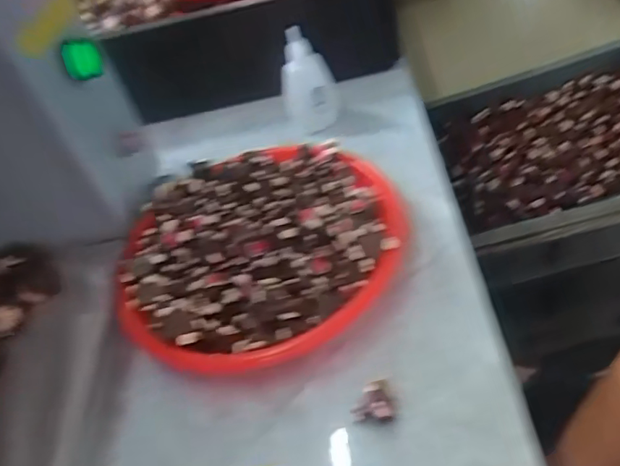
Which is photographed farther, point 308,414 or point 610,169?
point 610,169

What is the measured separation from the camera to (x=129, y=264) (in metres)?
0.379

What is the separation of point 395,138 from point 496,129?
0.672 meters

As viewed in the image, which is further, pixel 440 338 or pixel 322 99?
pixel 322 99

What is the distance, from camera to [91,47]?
0.381 metres

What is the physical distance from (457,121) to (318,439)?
887 mm

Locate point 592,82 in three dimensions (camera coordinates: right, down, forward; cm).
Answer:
(58.3, -31.0, 104.4)

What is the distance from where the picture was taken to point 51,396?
1.110ft

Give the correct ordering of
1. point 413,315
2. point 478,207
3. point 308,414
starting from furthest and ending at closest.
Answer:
point 478,207 → point 413,315 → point 308,414

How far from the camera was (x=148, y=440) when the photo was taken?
317mm

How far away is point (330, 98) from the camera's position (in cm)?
48.6

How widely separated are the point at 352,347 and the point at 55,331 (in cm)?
19.5

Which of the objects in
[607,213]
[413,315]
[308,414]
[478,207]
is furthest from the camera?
[478,207]

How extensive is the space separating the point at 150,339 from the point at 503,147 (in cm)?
85.0

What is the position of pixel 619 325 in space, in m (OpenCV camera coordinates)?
(0.583, 0.175, 0.958)

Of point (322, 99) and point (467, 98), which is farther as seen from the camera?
point (467, 98)

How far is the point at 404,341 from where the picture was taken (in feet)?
1.038

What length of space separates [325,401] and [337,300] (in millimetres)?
60

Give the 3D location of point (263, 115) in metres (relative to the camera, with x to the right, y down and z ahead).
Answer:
(-0.046, -0.121, 0.556)

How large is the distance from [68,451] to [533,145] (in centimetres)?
94.1

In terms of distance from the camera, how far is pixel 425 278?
34.8cm

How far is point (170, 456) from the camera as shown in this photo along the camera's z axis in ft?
1.011

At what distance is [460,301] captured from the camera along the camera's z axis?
33.3 centimetres
